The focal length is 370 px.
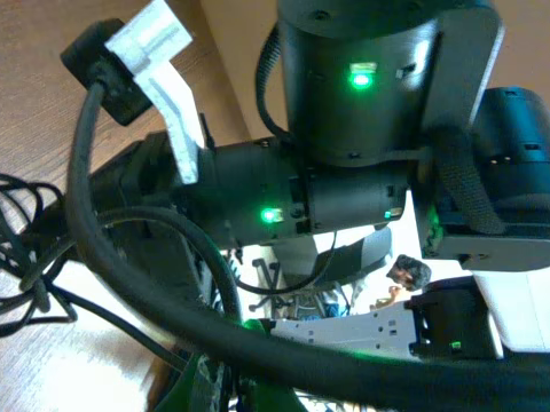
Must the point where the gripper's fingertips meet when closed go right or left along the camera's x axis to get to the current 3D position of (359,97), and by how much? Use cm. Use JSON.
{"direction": "right", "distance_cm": 3.7}

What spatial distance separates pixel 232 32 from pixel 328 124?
30.90 inches

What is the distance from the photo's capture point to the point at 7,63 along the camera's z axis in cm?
35.8

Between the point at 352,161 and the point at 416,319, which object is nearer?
the point at 352,161

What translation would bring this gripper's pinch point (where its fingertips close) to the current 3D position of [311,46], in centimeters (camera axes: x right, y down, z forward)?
(2.0, -8.4, 2.2)

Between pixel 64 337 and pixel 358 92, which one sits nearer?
pixel 358 92

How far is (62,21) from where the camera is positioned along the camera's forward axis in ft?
1.419

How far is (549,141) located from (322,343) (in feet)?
1.161

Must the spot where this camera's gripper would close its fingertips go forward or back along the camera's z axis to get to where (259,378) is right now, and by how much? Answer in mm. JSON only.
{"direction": "back", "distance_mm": 31}

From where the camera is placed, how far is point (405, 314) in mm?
413

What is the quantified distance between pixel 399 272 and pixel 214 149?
233.9 centimetres

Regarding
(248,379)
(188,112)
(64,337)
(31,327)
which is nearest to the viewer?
(248,379)

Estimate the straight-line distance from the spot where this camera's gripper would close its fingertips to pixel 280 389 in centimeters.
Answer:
3.4

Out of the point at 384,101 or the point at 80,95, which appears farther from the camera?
the point at 80,95

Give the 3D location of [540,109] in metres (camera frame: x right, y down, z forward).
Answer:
(0.126, -0.046, 0.188)

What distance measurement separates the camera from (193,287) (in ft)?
0.576

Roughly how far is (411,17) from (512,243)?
105 mm

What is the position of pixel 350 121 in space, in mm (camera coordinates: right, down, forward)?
(26, -30, 134)

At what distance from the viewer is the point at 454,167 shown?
0.156m

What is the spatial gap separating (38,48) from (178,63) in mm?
305

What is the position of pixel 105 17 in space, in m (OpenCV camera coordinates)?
(-0.240, -0.268, 0.505)

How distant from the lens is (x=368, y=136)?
0.141 meters

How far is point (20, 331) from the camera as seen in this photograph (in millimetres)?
332

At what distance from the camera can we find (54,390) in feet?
1.175

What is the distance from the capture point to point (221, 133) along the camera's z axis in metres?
0.806

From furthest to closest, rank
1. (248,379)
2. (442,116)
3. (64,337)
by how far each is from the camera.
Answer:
1. (64,337)
2. (442,116)
3. (248,379)

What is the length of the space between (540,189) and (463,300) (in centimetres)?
24.6
